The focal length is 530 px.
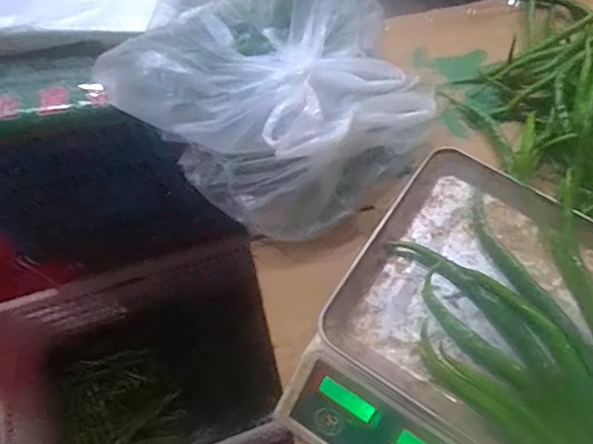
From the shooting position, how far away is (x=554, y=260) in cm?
48.3

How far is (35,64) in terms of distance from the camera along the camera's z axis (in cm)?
77.2

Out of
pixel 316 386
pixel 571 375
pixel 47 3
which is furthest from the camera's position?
pixel 47 3

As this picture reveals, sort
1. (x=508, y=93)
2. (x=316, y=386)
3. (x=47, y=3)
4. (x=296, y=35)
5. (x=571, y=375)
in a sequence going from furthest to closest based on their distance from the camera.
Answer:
(x=47, y=3)
(x=508, y=93)
(x=296, y=35)
(x=316, y=386)
(x=571, y=375)

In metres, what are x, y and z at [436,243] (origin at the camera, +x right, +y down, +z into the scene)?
(0.137, 0.021, 0.503)

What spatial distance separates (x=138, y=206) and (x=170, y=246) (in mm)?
172

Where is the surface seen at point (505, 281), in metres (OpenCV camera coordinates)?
(0.200, 0.057, 0.485)

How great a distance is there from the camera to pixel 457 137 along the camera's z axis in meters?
0.64

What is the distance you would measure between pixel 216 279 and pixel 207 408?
0.34 m

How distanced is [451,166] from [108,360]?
1.09m

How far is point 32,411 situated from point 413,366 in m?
1.10

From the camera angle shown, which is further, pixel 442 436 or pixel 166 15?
pixel 166 15

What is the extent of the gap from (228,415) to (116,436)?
0.26 m

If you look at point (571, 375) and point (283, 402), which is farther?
point (283, 402)

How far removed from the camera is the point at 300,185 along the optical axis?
572 millimetres

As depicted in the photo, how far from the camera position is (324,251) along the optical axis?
616 mm

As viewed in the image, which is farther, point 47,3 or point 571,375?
point 47,3

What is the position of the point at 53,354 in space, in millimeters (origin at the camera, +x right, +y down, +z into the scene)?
(-543, 299, 1329)

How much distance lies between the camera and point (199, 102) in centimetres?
55.0

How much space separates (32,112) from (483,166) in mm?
606

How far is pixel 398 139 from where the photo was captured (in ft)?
1.98

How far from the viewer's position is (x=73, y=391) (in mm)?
1332

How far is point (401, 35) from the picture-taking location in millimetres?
734
